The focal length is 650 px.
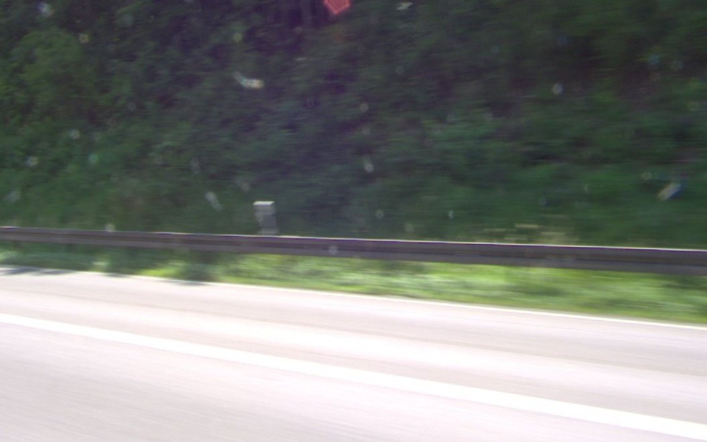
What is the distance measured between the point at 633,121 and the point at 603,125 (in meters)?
0.62

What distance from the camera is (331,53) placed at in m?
21.2

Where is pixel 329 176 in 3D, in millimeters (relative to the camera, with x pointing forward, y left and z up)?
(15257, 573, 1000)

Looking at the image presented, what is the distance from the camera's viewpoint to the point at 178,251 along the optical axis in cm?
1317

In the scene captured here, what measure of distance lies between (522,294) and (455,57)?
991cm

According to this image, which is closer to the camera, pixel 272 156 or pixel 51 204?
pixel 272 156

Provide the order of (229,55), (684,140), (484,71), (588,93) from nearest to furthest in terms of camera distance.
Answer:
1. (684,140)
2. (588,93)
3. (484,71)
4. (229,55)

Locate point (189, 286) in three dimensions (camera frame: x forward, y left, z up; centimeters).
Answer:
(1081, 275, -104)

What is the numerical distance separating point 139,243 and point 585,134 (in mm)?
9493

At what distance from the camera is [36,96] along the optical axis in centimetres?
2604

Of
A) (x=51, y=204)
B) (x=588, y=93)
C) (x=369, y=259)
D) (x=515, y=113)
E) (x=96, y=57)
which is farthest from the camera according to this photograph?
(x=96, y=57)

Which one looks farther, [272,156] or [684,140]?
[272,156]

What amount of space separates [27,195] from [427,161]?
1332 cm

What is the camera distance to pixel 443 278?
1077 cm

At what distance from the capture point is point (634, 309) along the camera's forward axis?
850cm

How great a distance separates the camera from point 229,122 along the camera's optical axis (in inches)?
842

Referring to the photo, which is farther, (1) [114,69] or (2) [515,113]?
(1) [114,69]

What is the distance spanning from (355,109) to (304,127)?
276cm

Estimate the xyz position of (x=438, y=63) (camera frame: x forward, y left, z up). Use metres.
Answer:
(18.96, -2.43, 4.40)

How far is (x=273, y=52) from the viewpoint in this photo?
24.7 m

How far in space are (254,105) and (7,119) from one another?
14058 millimetres

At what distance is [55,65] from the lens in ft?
76.8

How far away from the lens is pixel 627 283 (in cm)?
991
